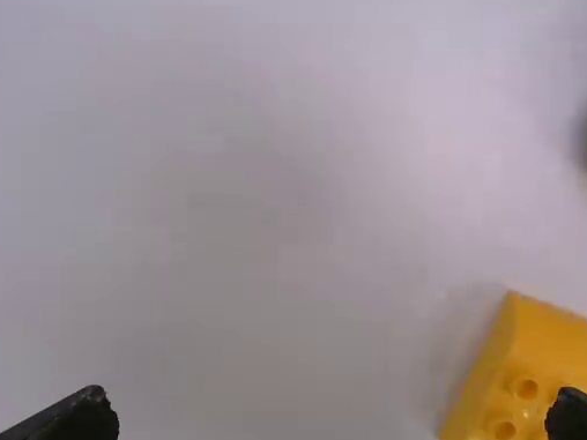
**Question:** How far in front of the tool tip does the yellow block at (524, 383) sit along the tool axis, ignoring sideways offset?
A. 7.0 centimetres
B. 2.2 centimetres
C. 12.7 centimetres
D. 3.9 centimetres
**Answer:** D. 3.9 centimetres

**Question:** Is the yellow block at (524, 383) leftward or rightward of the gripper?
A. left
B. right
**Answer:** B. right

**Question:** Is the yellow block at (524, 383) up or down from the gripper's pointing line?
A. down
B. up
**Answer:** A. down

